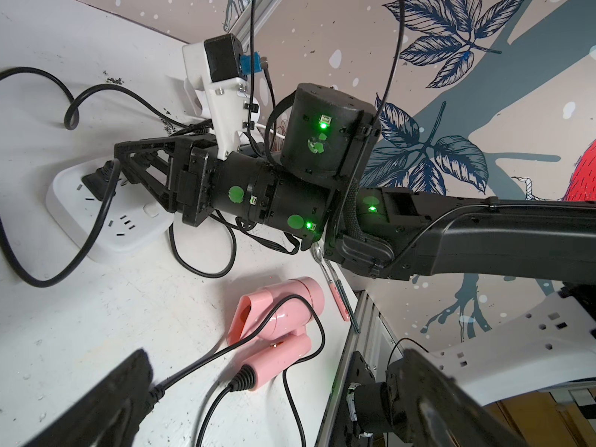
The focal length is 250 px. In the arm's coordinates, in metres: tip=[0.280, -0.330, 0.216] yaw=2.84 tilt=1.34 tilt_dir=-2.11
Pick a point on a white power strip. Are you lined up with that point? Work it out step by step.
White power strip: pixel (137, 218)
Where the gripper would land if lowered straight down: (90, 422)
Offset right in the picture ≈ -0.039 m (as if seen from straight overhead; perspective puts the point's pixel right of the landing spot)
Offset up in the picture ≈ 0.159 m
Picture right, in the arm's axes = (cos(yaw), sin(yaw)) = (cos(2.84), sin(2.84)) = (-0.955, 0.297)
Picture up, in the arm's axes = (-sin(yaw), cos(yaw)) = (-0.297, -0.955)
Move = offset right × picture right + offset up × picture up = -0.039 × (-0.955, 0.297) + 0.159 × (-0.297, -0.955) = (-0.010, -0.163) m
Target = tip + move = (0.280, -0.330) + (-0.010, -0.163) = (0.270, -0.493) m
Distance to move = √((-0.010)² + (-0.163)²) = 0.163 m
Lined up (within 0.02 m)? 0.163 ≥ 0.02, so no
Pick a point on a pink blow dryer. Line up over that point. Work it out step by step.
Pink blow dryer: pixel (286, 331)
Where the gripper would land if lowered straight down: (90, 422)
Offset right in the picture ≈ 0.184 m
Offset up in the picture ≈ 0.104 m
Picture right, in the arm's axes = (cos(yaw), sin(yaw)) = (cos(2.84), sin(2.84)) = (-0.955, 0.297)
Picture up, in the arm's axes = (-sin(yaw), cos(yaw)) = (-0.297, -0.955)
Move = offset right × picture right + offset up × picture up = 0.184 × (-0.955, 0.297) + 0.104 × (-0.297, -0.955) = (-0.207, -0.045) m
Target = tip + move = (0.280, -0.330) + (-0.207, -0.045) = (0.073, -0.375) m
Distance to move = √((-0.207)² + (-0.045)²) = 0.212 m
Already lined up (within 0.02 m)? 0.212 ≥ 0.02, so no
